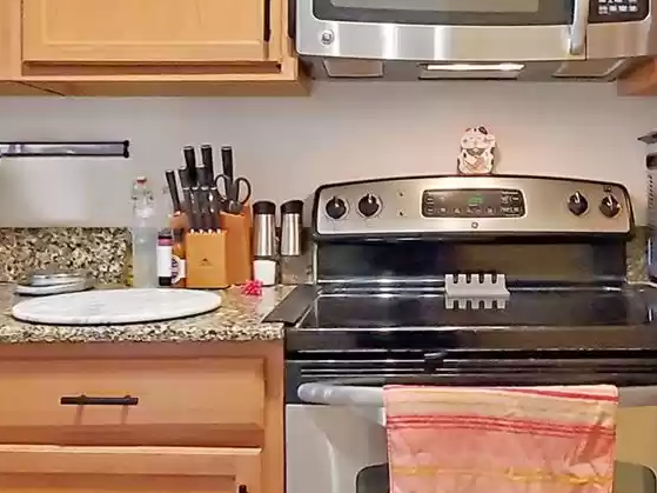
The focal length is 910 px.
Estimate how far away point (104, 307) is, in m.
1.680
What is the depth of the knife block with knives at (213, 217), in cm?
201.0
